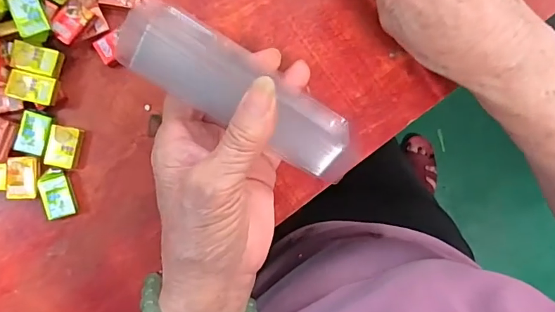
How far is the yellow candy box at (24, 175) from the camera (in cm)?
26.0
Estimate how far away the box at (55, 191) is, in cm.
26.4
